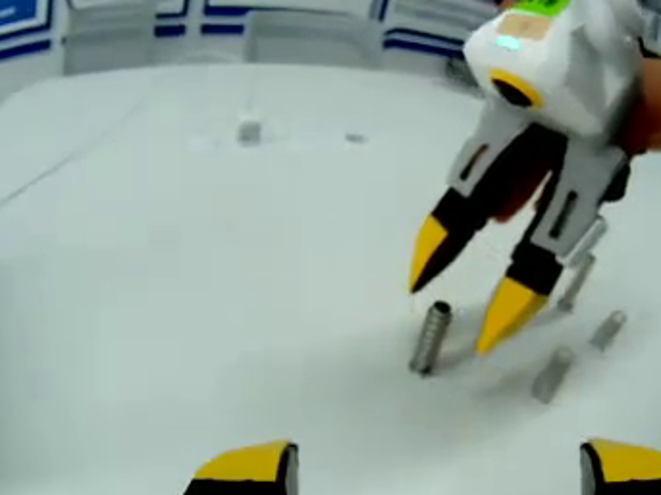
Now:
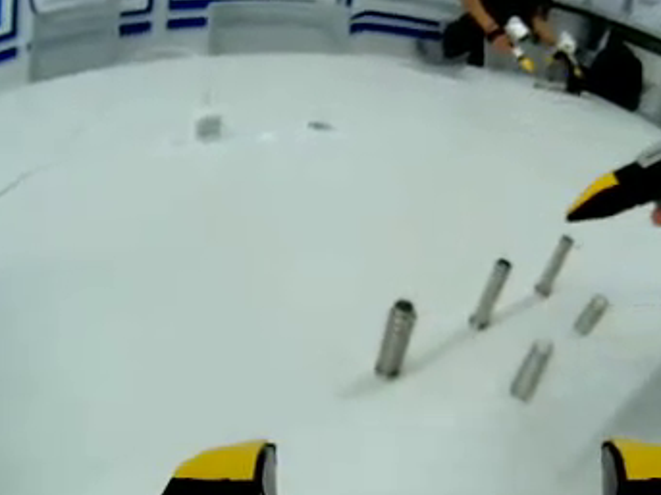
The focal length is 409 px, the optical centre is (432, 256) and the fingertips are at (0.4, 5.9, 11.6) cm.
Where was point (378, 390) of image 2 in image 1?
[408, 386]
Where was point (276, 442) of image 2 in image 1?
[298, 442]
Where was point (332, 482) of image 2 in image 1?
[358, 471]
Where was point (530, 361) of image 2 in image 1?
[552, 368]
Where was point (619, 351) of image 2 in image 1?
[637, 362]
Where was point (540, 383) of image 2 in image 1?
[560, 390]
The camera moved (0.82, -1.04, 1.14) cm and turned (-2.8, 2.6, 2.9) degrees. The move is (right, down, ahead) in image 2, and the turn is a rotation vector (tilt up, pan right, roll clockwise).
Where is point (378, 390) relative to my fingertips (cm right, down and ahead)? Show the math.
Match in image 1: (408, 386)
Lens distortion: small
Without the rotation = (408, 386) rotated by (2.8, -2.6, -2.9) degrees = (396, 366)
Shift in y = 366 - 390 = -24 px
Pixels from centre = 366 - 256 = 110 px
Depth = (focal length * move down - pixels from centre * move ahead) / shift = (409 * (-1.04) - 110 * 1.14) / (-24) = (-425.36 - 125.4) / (-24) = -550.76 / (-24) = 22.9 cm
Right of the camera ~ -3.1 cm
Down from the camera ~ 7.8 cm
From the fingertips = (right, down, depth) - fingertips = (-3.1, 7.8, 22.9) - (0.4, 5.9, 11.6) = (-3.5, 1.9, 11.3) cm
Would the fingertips close on that exact spot? no
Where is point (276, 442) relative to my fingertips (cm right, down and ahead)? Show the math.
Match in image 1: (298, 442)
Lens distortion: too large to triangulate
Depth ~ 19.1 cm
Right of the camera ~ -8.3 cm
Down from the camera ~ 9.9 cm
From the fingertips = (right, down, depth) - fingertips = (-8.3, 9.9, 19.1) - (0.4, 5.9, 11.6) = (-8.7, 4.0, 7.5) cm
Would the fingertips close on that exact spot? no
